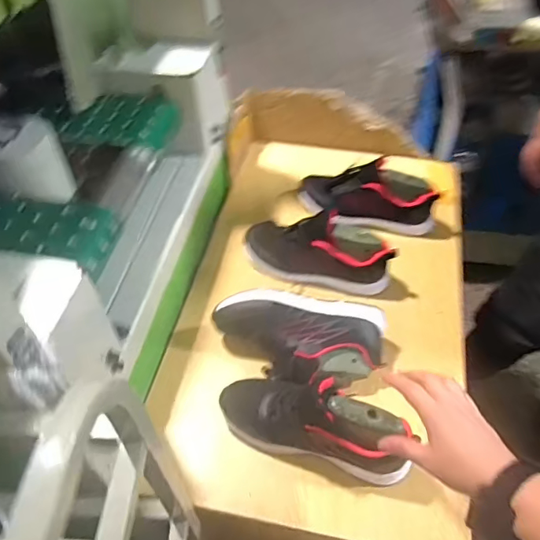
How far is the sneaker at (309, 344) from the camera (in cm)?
75.9
